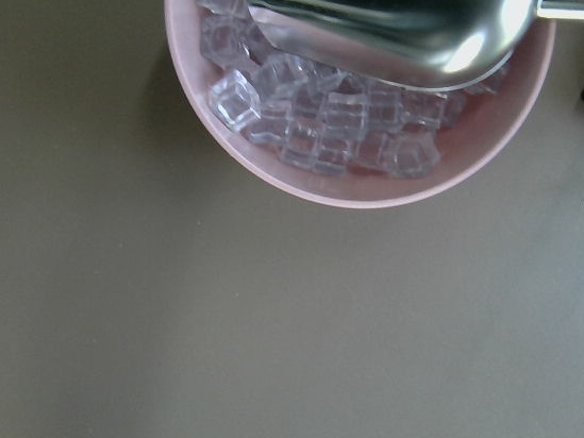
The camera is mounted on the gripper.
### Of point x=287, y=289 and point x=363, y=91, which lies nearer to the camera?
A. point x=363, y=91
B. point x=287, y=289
A.

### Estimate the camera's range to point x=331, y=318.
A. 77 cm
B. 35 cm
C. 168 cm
B.

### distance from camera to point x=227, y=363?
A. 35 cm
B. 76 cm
A.

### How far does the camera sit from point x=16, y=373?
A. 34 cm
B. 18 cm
A.

